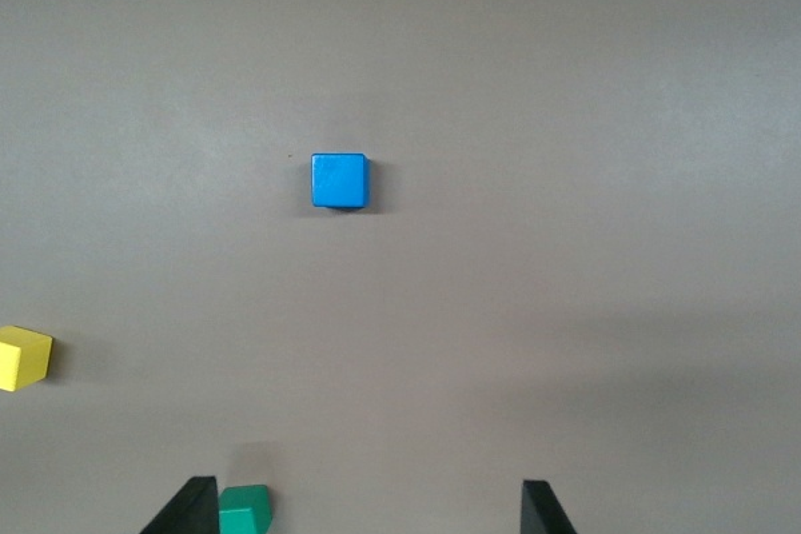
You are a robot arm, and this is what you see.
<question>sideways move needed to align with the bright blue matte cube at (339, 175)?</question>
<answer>left: 51 mm</answer>
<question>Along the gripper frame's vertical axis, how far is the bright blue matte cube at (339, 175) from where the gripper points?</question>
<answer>up: 143 mm</answer>
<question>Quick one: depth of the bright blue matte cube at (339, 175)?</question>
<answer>482 mm</answer>
